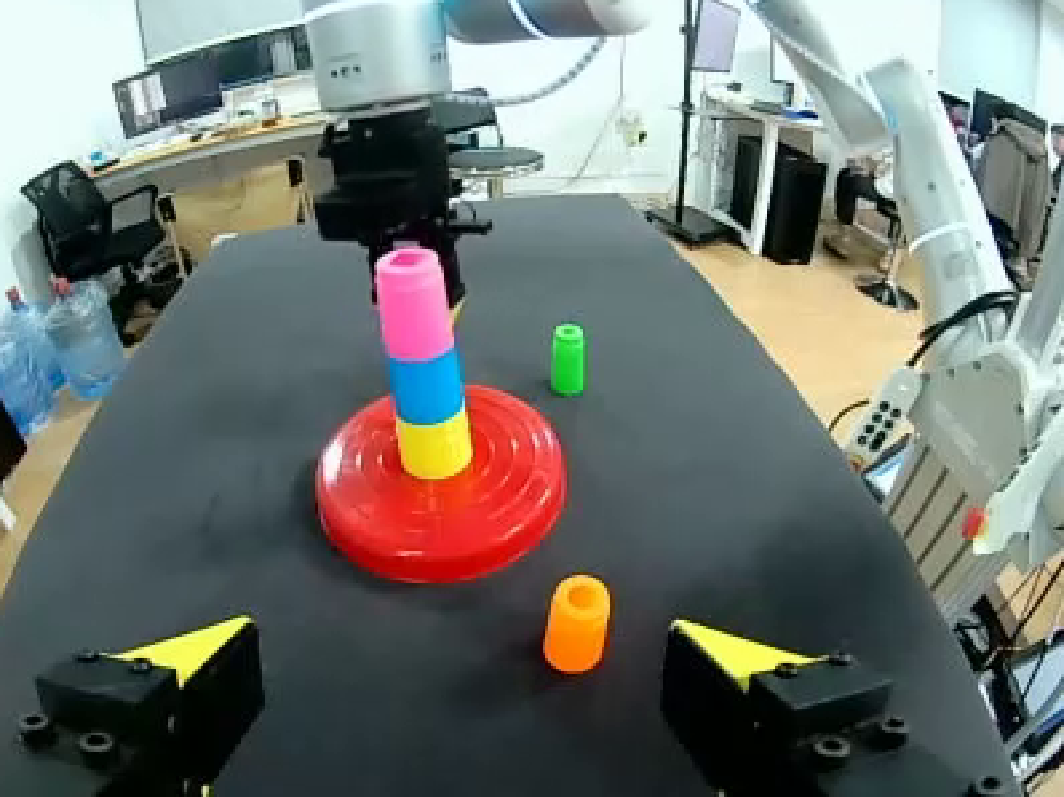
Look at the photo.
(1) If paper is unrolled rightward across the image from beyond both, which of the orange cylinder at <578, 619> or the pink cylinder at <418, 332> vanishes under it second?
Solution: the orange cylinder
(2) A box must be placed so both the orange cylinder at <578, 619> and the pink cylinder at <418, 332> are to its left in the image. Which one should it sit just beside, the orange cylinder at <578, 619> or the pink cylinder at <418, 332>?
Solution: the orange cylinder
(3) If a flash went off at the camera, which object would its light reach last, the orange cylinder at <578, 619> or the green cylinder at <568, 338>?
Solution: the green cylinder
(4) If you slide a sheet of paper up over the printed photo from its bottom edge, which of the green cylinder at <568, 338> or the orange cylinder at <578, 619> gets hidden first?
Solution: the orange cylinder
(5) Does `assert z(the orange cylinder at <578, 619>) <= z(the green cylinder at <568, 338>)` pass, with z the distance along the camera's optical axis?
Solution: yes
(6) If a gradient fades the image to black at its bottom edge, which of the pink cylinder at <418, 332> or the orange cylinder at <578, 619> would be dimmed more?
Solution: the orange cylinder
